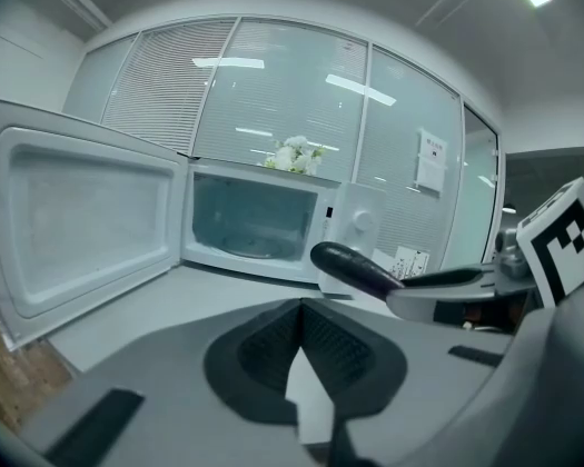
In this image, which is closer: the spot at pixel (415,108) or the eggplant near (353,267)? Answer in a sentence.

Depth-wise, of the spot at pixel (415,108) and the eggplant near (353,267), the nearer is the eggplant near (353,267).

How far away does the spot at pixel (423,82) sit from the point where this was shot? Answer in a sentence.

The spot at pixel (423,82) sits 0.874 m from the camera.

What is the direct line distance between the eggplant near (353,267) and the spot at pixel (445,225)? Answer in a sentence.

The Euclidean distance from the eggplant near (353,267) to the spot at pixel (445,225) measures 1.621 m.

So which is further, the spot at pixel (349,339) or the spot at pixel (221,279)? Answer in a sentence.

Checking the spot at pixel (349,339) against the spot at pixel (221,279), the farther from the camera turns out to be the spot at pixel (221,279).

